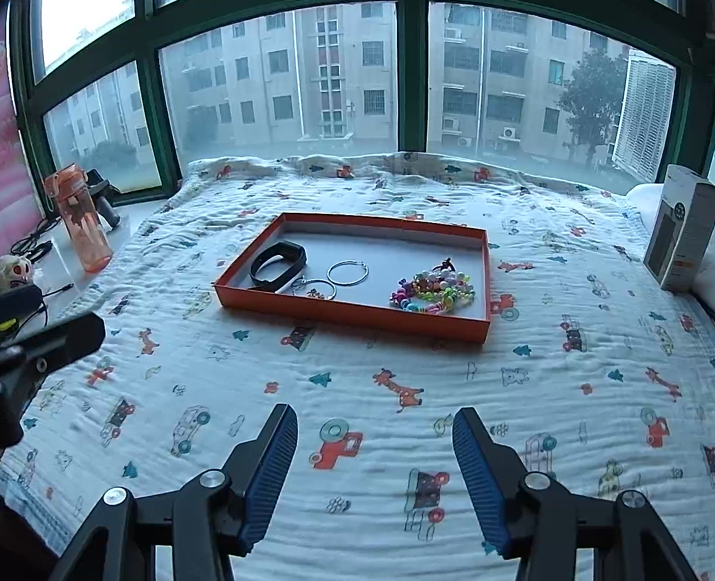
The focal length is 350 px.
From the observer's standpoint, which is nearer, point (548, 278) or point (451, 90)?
point (548, 278)

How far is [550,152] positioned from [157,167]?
959 millimetres

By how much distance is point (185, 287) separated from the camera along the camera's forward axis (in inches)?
16.87

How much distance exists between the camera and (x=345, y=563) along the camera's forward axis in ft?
0.55

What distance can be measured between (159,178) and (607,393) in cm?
103.8

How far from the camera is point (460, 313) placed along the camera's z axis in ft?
1.16

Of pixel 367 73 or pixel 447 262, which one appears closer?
pixel 447 262

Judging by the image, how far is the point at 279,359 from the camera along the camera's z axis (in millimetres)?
319

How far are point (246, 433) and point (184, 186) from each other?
0.63 meters

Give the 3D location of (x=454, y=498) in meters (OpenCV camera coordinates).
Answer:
(0.066, 0.142, 0.200)

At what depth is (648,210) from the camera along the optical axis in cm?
48.2

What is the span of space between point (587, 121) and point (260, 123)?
706 mm

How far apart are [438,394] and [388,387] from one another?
0.142 ft

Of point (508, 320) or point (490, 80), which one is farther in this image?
point (490, 80)

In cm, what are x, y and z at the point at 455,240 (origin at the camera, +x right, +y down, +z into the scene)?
(13.3, -7.0, 45.8)

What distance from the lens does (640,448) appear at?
0.652 ft

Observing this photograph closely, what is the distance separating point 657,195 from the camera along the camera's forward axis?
0.48m

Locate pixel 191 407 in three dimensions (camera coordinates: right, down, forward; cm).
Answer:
(-15.2, 10.2, 27.5)

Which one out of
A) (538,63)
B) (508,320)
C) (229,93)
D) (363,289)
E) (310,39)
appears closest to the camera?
(508,320)

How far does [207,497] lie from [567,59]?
2.603 ft

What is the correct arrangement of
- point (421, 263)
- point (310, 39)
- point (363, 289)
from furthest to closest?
point (310, 39), point (421, 263), point (363, 289)

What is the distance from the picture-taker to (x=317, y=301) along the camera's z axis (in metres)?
0.34

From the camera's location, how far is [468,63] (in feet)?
1.77
